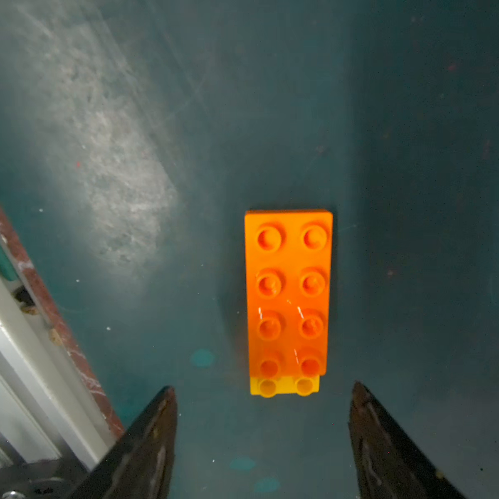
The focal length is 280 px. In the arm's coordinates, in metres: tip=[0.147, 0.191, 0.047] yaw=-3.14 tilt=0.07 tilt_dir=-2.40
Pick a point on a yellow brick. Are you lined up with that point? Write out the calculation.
Yellow brick: pixel (285, 386)
Going straight down, the gripper lands at: (250, 354)
Offset right in the picture ≈ 0.015 m
Offset up in the picture ≈ -0.014 m
Picture right, in the arm's axes = (cos(yaw), sin(yaw)) = (cos(-3.14), sin(-3.14)) = (-1.000, -0.002)
Picture up, in the arm's axes = (-sin(yaw), cos(yaw)) = (0.002, -1.000)
Move = offset right × picture right + offset up × picture up = 0.015 × (-1.000, -0.002) + (-0.014) × (0.002, -1.000) = (-0.015, 0.014) m
New position = tip + move = (0.147, 0.191) + (-0.015, 0.014) = (0.132, 0.205) m
Length of the move = √((-0.015)² + 0.014²) = 0.021 m
Lined up (within 0.02 m)? 0.021 ≥ 0.02, so no
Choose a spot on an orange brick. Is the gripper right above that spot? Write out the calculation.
Orange brick: pixel (287, 294)
Going straight down, the gripper lands at: (250, 354)
Offset right in the picture ≈ 0.015 m
Offset up in the picture ≈ 0.025 m
Picture right, in the arm's axes = (cos(yaw), sin(yaw)) = (cos(-3.14), sin(-3.14)) = (-1.000, -0.002)
Picture up, in the arm's axes = (-sin(yaw), cos(yaw)) = (0.002, -1.000)
Move = offset right × picture right + offset up × picture up = 0.015 × (-1.000, -0.002) + 0.025 × (0.002, -1.000) = (-0.015, -0.025) m
New position = tip + move = (0.147, 0.191) + (-0.015, -0.025) = (0.132, 0.166) m
Length of the move = √((-0.015)² + (-0.025)²) = 0.029 m
Lined up (within 0.02 m)? 0.029 ≥ 0.02, so no
